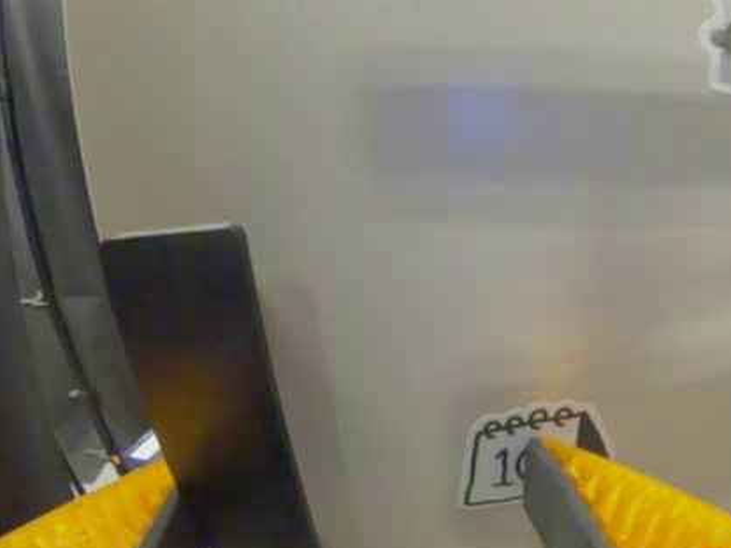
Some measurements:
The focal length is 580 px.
Depth of the spot at column 60, row 301 from the viewer? Round it. Tell me briefly.

Estimated at 86 cm.

how far past the spot at column 199, row 476 is the spot at column 51, row 150, depth-wise
Round it. Tell me briefly.

The gap is 66 cm.

Range to the spot at column 78, row 281? Round it. Tell me briefly.

I'd say 85 cm.

Estimate the camera's range to the spot at column 127, row 538. Round it. Tell me briefly.

10 cm.

distance the spot at column 7, row 134 and the spot at column 30, row 454
Round it. Tell me briefly.

60 cm or so.

Estimate, in the real 3D scene, the distance from the spot at column 60, row 301 to the spot at column 51, row 150. Round it. Tell me briefly.

28 cm

Give me the range from the camera to the spot at column 30, row 454. Round it. Tell me briefly.

80 cm, roughly.

What's the depth to the spot at column 7, row 134? Round it. Tell me briefly.

Around 78 cm.

